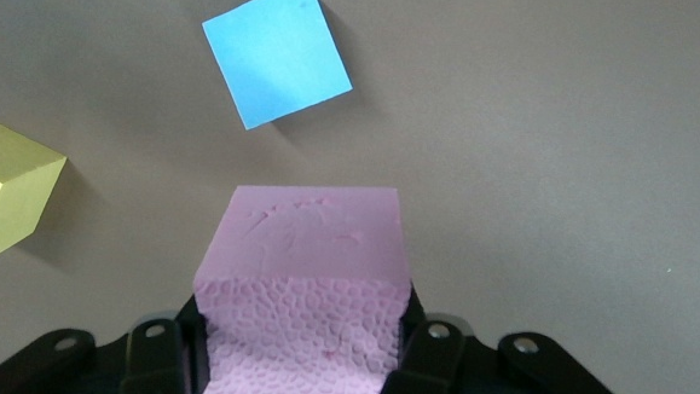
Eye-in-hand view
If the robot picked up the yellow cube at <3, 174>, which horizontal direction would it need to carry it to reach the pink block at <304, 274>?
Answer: right
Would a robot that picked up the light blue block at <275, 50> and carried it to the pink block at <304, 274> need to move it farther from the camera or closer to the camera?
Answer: closer
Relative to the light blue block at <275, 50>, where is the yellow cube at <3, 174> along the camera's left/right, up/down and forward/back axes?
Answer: left: 15.1 cm, down: 6.5 cm, forward: 1.4 cm
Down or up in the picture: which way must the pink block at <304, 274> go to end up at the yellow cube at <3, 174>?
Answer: up
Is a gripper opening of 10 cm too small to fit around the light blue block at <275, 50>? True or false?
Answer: false
